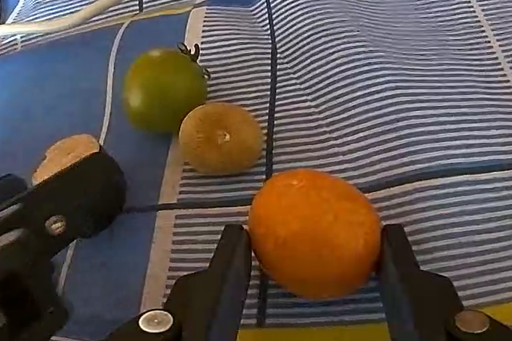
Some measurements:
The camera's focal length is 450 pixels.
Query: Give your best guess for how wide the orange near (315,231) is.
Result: 1.4 in
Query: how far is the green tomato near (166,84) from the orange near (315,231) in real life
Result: 3.4 in
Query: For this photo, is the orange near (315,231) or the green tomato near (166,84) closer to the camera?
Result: the orange
